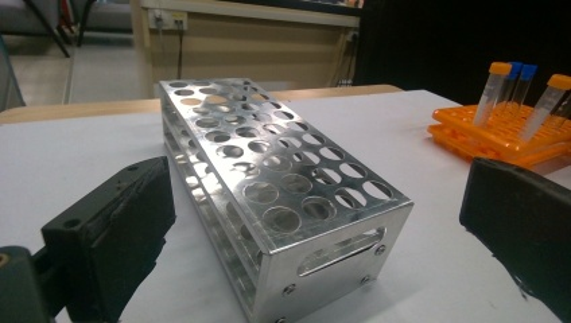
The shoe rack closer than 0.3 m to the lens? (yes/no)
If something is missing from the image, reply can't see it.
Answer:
can't see it
Locate an orange rack and estimate the distance from the camera (meters). If something is missing from the image, reply can't see it.
Answer:
x=497, y=135, 0.37 m
